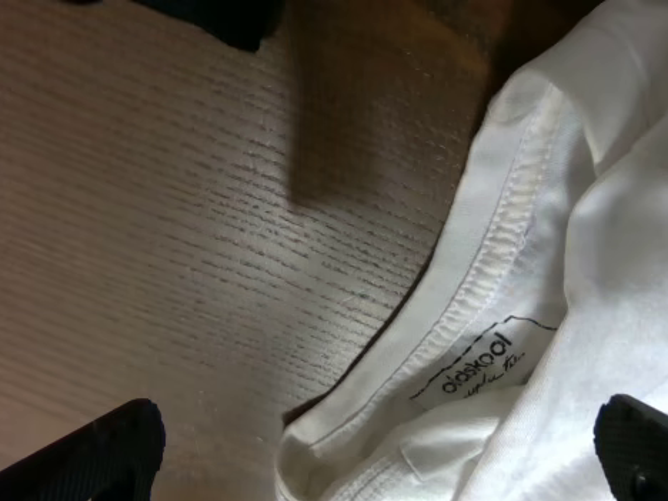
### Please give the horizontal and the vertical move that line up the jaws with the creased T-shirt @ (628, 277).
0.061 meters right / 0.019 meters up

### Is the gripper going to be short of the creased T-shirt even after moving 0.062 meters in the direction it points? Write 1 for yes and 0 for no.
0

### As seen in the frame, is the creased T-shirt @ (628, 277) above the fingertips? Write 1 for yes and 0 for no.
1

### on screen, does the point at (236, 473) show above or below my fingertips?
below

